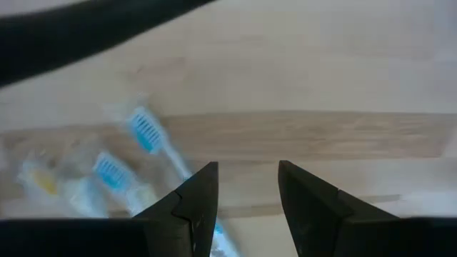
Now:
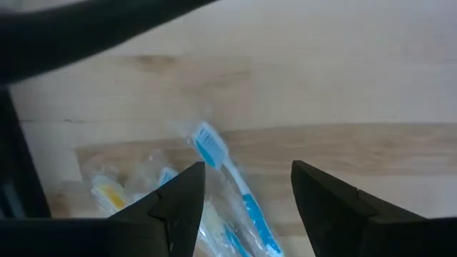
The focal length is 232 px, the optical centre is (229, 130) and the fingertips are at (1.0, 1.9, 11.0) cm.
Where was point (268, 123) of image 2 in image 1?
[205, 110]
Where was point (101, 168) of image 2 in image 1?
[29, 153]
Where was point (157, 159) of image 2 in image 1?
[90, 144]
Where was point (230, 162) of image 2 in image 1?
[170, 147]
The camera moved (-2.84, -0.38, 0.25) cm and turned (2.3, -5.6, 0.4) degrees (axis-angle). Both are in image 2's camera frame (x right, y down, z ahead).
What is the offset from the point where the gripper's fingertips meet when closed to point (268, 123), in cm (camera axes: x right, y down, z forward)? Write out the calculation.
Match in image 1: (205, 110)
Lens distortion: small
Corrected for the turn = (205, 110) rotated by (-2.3, 5.6, -0.4) degrees = (228, 120)
Shift in x = 228 - 268 = -40 px
Pixels from centre = 228 - 229 = -1 px
Depth = (focal length * move right - pixels from centre * move ahead) / shift = (232 * (-2.84) - (-1) * 0.25) / (-40) = (-658.88 - (-0.25)) / (-40) = -658.63 / (-40) = 16.5 cm
Right of the camera = (x - centre x) * depth / focal length = (268 - 229) * 16.5 / 232 = 2.8 cm
Down from the camera = (y - centre y) * depth / focal length = (123 - 130) * 16.5 / 232 = -0.5 cm
From the fingertips = (right, down, depth) - fingertips = (2.8, -0.5, 16.5) - (1.0, 1.9, 11.0) = (1.8, -2.4, 5.5) cm
Would the fingertips close on that exact spot? no
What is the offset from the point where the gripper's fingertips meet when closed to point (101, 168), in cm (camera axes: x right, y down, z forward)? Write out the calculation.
Match in image 1: (29, 153)
Lens distortion: small
Corrected for the turn = (29, 153) rotated by (-2.3, 5.6, -0.4) degrees = (65, 162)
Shift in x = 65 - 101 = -36 px
Pixels from centre = 65 - 229 = -164 px
Depth = (focal length * move right - pixels from centre * move ahead) / shift = (232 * (-2.84) - (-164) * 0.25) / (-36) = (-658.88 - (-41)) / (-36) = -617.88 / (-36) = 17.2 cm
Right of the camera = (x - centre x) * depth / focal length = (101 - 229) * 17.2 / 232 = -9.5 cm
Down from the camera = (y - centre y) * depth / focal length = (168 - 130) * 17.2 / 232 = 2.8 cm
From the fingertips = (right, down, depth) - fingertips = (-9.5, 2.8, 17.2) - (1.0, 1.9, 11.0) = (-10.5, 0.9, 6.2) cm
Would the fingertips close on that exact spot? no
